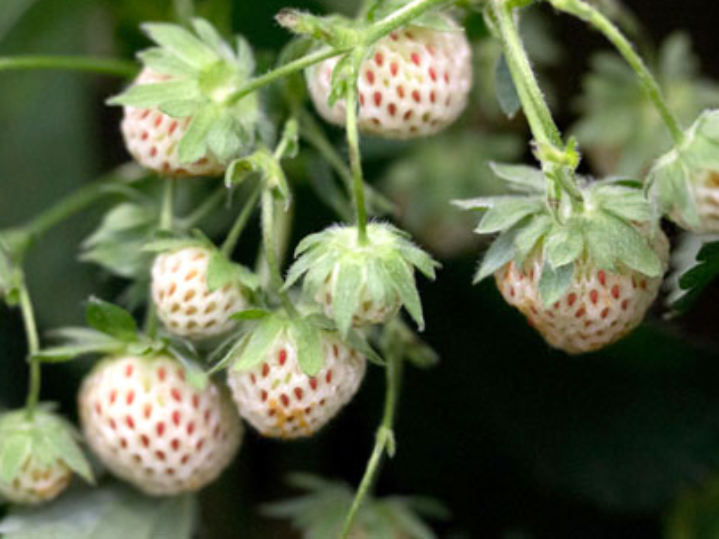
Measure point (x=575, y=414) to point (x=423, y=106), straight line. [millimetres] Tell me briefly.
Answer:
About 105 millimetres.
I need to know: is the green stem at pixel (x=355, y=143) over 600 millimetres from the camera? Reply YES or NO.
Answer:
NO
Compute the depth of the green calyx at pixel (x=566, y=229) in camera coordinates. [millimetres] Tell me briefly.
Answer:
Around 272 millimetres.
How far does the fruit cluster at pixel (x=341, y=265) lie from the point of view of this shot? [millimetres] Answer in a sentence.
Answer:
The camera is 275 millimetres from the fruit cluster at pixel (x=341, y=265).
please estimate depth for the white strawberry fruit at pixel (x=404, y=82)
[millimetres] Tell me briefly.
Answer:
Somewhere near 282 millimetres.
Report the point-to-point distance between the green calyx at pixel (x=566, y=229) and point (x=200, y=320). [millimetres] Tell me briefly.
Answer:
Best guess: 56 millimetres.
